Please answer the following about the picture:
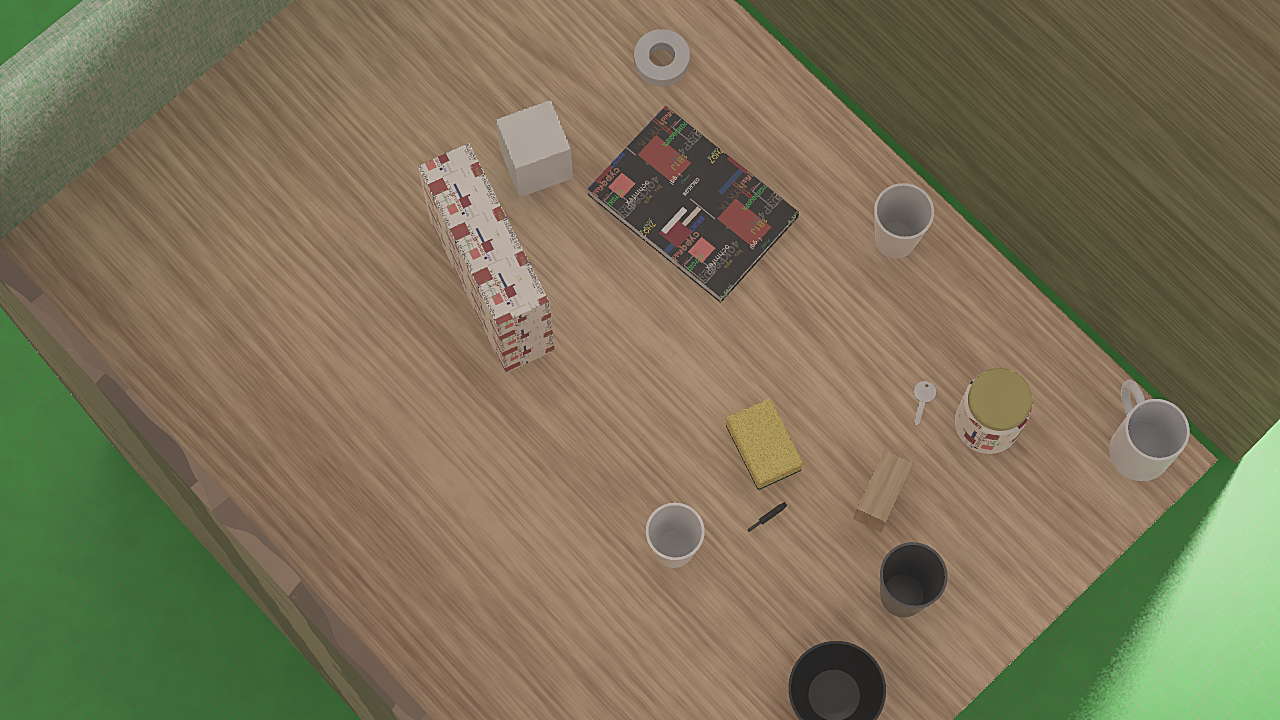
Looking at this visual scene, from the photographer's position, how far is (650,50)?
2800 millimetres

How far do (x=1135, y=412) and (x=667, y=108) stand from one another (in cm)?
66.1

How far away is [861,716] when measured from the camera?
2.56 metres

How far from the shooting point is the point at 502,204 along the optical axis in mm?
2753

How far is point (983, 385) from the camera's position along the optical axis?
2576mm

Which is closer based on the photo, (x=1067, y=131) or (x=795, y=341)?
(x=795, y=341)

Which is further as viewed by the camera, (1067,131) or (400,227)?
(1067,131)

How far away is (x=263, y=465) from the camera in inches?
104.52

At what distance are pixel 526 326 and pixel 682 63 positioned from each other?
0.43 meters

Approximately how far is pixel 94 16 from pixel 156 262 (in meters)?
0.34

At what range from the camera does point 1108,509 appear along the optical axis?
2642mm

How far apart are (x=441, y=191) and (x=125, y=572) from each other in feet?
3.80

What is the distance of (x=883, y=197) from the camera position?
2.67 m

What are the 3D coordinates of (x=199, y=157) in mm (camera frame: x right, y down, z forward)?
(-530, -244, 2770)

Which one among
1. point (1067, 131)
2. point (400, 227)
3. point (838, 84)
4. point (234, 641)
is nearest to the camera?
point (400, 227)

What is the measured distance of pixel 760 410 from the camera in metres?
2.64

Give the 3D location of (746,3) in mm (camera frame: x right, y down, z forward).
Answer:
(173, -579, 3738)
